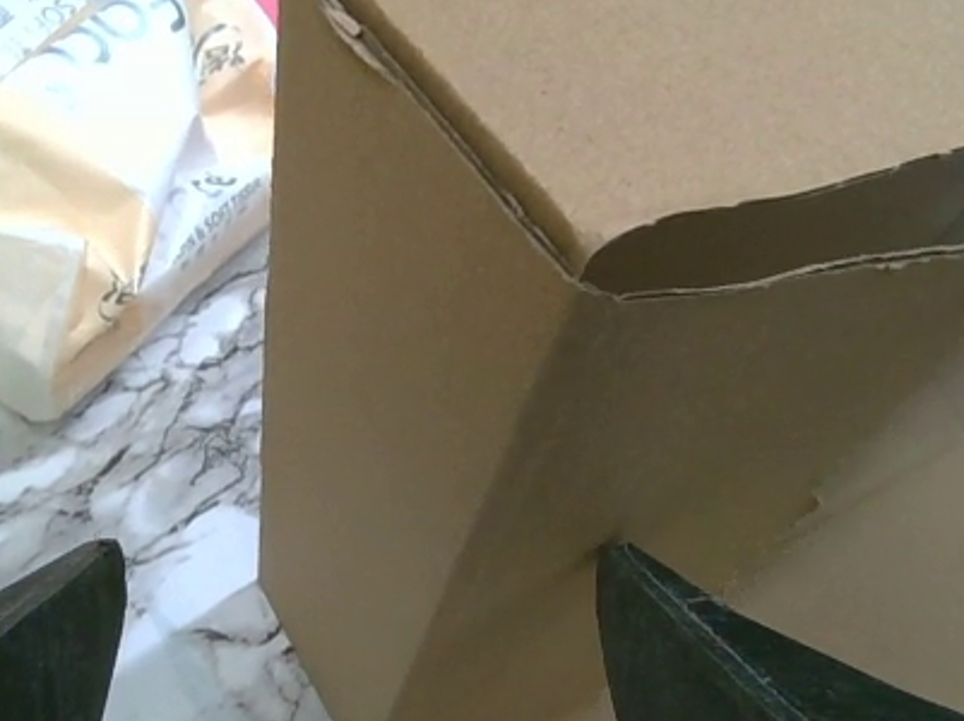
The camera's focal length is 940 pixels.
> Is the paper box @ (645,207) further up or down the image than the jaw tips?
Up.
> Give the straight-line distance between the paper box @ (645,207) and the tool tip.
78 millimetres.
